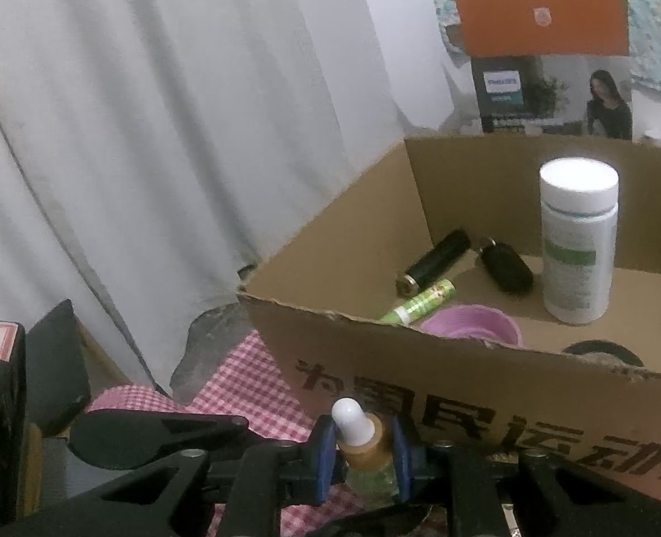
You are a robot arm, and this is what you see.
closer one (the surface at (189, 373), the box near (536, 391))	The box near (536, 391)
the green tube near (418, 303) depth	30.8 cm
depth of the black tube near (432, 261)	33.9 cm
the black key fob near (505, 267) vs the white-capped bottle near (579, 244) closest	The white-capped bottle
depth margin the surface at (403, 9) over the surface at (241, 353)	94.3 cm
deeper of the surface at (88, 227) and the surface at (299, 44)	The surface at (299, 44)
the surface at (104, 314) distance to camera	94.3 cm
depth of the surface at (468, 342)	14.0 cm
